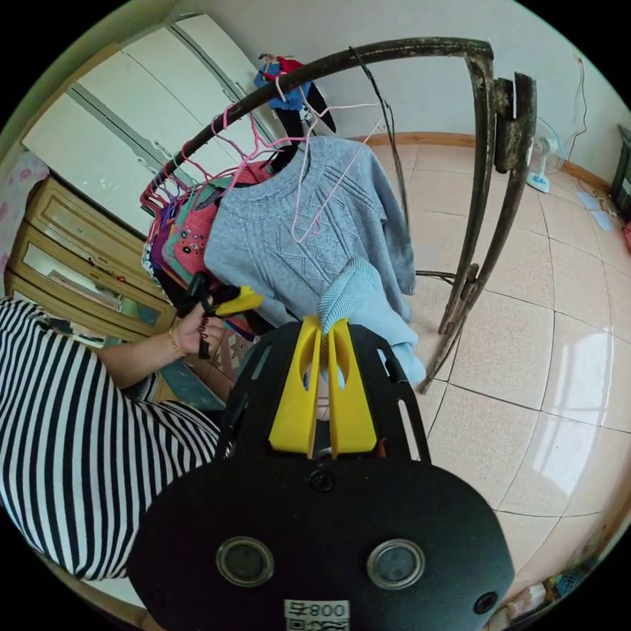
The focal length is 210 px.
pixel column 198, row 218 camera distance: 41.8cm.
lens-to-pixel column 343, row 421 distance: 6.4cm.
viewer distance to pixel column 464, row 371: 74.3cm.
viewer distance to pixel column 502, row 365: 66.5cm.
